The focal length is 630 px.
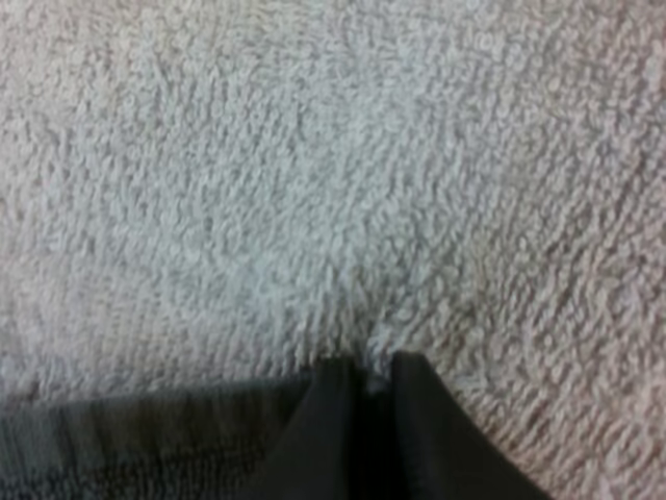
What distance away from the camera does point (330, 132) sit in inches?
4.67

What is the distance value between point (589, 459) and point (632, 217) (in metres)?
0.04

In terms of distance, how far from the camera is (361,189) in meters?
0.12

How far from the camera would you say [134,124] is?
122mm

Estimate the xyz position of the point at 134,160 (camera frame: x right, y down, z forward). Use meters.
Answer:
(-0.039, -0.019, 0.122)

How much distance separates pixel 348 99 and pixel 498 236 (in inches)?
1.47

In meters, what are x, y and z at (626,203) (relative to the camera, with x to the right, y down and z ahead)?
(0.048, -0.009, 0.108)

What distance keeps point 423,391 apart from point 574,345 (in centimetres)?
3.1

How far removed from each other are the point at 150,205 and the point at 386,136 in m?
0.05

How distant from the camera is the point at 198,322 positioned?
0.390ft

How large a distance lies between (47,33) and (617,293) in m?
0.12

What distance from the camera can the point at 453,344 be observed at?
0.11 meters

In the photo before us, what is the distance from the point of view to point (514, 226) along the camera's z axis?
11.2 cm

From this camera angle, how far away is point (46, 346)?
0.12 meters

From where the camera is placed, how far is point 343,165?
0.12 metres

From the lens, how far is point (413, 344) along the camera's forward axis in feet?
0.35

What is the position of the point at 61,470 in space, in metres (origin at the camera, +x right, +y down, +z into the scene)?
(-0.052, 0.039, 0.119)

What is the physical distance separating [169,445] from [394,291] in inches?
1.96
